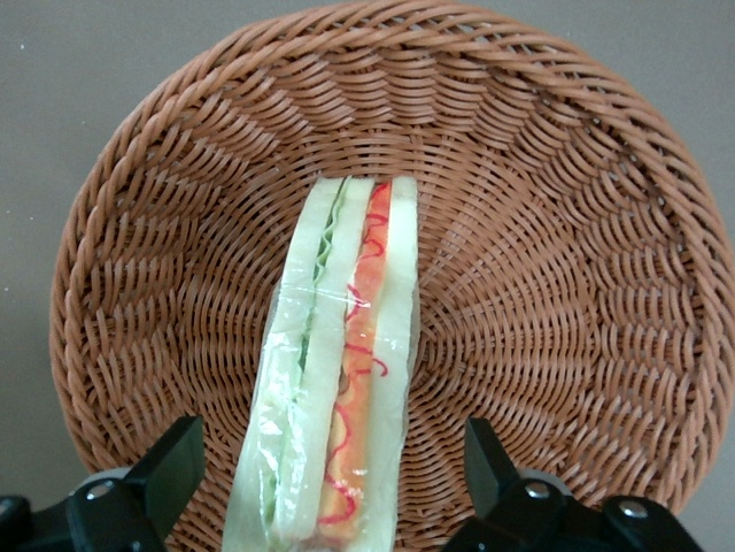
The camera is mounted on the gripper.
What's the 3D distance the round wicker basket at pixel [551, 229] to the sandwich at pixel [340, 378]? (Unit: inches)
5 inches
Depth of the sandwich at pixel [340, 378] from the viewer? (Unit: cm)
Roughly 15 centimetres from the viewpoint.
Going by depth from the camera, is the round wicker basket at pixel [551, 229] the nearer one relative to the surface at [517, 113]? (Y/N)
N
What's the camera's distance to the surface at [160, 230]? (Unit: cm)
The depth is 21 centimetres.
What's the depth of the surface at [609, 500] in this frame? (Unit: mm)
The surface at [609, 500] sits about 100 millimetres away.
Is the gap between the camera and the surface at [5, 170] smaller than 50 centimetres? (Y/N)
Y
